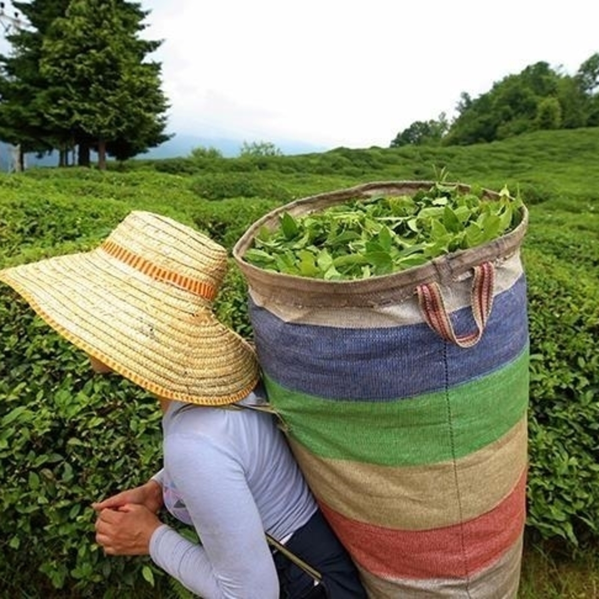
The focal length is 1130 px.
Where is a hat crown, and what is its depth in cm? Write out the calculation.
Pixel: (169, 252)
Endpoints: (113, 230), (224, 274)
Span in the image = sqrt((224 - 113)^2 + (274 - 230)^2) = 119 px
True span ≈ 18.4 cm
Depth = focal length * true span / span in the image = 1130 * 18.4 / 119 = 174.7 cm
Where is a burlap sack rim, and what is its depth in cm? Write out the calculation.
Pixel: (374, 284)
Endpoints: (239, 267), (522, 238)
Span in the image = sqrt((522 - 239)^2 + (267 - 238)^2) = 284 px
True span ≈ 39.1 cm
Depth = focal length * true span / span in the image = 1130 * 39.1 / 284 = 155.6 cm
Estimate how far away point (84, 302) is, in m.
1.694
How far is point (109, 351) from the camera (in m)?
1.644
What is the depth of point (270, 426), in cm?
173.1
